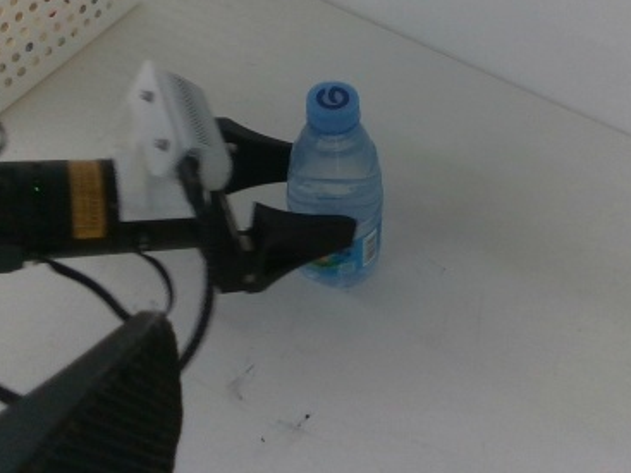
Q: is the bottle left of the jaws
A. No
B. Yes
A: B
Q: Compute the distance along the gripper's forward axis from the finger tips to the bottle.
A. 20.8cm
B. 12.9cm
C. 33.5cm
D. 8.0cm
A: C
